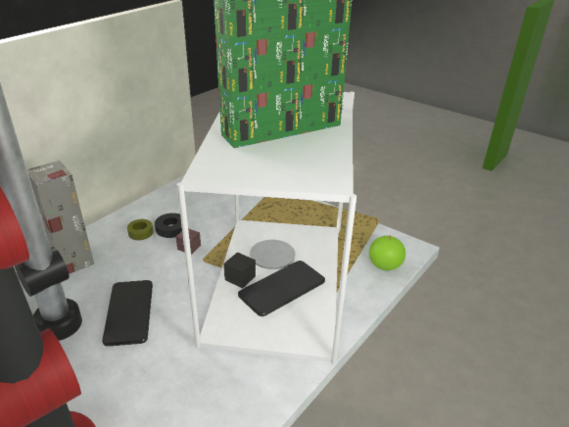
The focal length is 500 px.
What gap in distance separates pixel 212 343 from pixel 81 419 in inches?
9.09

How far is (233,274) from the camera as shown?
92.4 cm

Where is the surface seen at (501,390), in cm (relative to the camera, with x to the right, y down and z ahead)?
(80.0, 65.4, 191.4)

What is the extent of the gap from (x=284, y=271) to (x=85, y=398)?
1.352ft

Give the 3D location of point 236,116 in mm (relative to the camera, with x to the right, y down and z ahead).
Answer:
(-68, -138, 714)

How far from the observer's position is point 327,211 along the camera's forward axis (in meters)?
1.17

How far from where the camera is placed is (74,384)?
21.63 inches

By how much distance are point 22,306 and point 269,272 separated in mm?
526

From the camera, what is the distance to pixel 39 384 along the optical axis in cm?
52.4

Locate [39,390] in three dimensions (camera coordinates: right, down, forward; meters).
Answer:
(-0.266, 0.192, 0.523)

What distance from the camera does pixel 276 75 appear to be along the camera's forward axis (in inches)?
28.03

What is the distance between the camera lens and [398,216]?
286.4cm

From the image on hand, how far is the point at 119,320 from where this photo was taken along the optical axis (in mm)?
854

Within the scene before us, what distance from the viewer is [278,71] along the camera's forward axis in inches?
27.97

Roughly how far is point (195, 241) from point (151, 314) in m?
0.20

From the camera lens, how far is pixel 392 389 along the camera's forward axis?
6.222 ft

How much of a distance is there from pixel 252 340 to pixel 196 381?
0.375 feet
